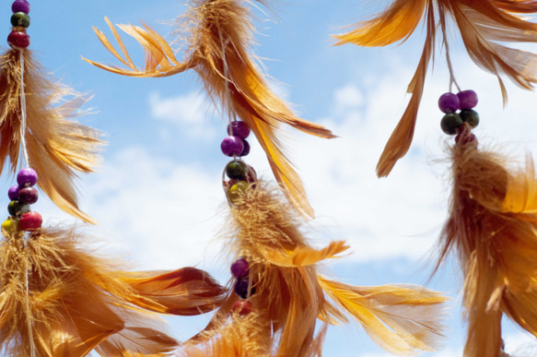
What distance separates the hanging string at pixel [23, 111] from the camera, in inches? ~17.5 inches
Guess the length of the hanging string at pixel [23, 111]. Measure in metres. ~0.046 metres
